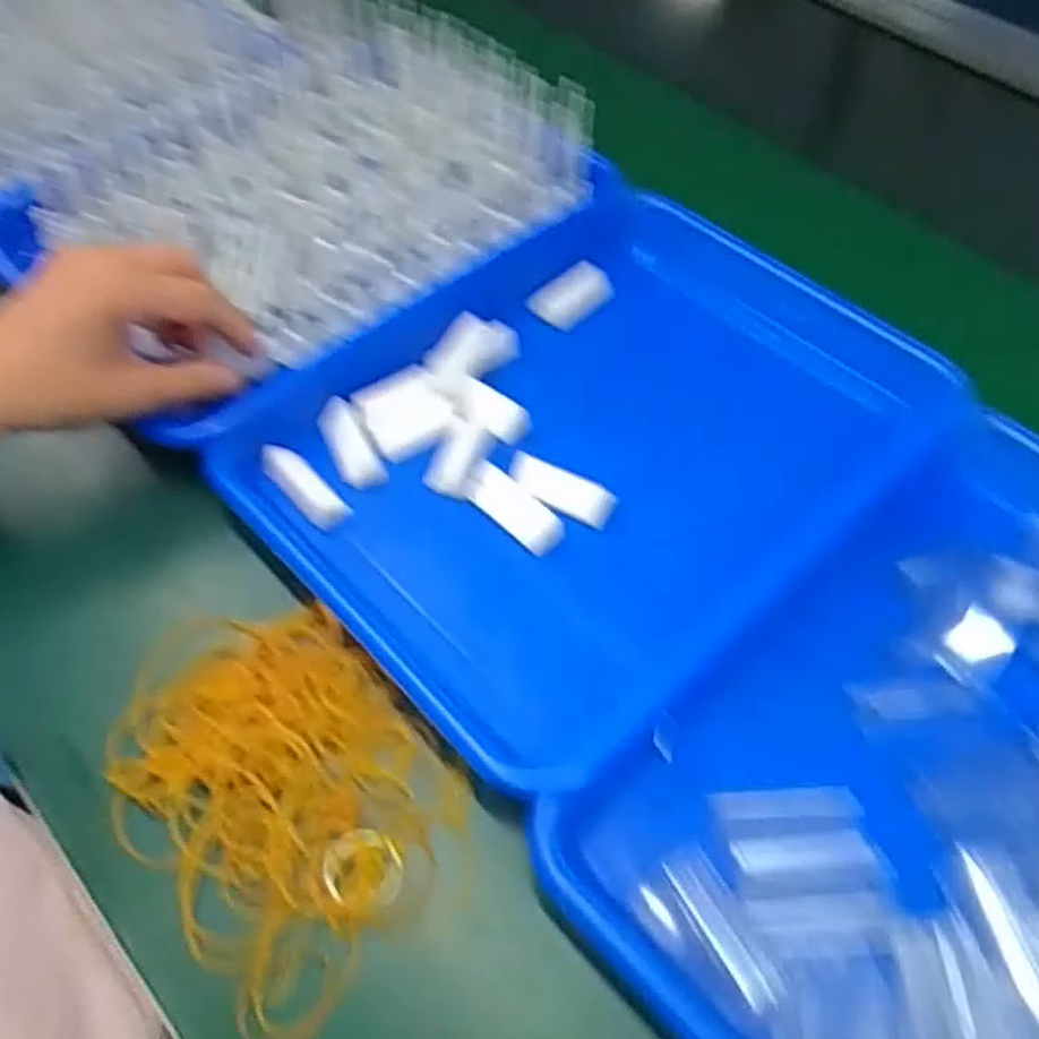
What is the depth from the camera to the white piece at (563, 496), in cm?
42.5
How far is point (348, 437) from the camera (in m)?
0.440
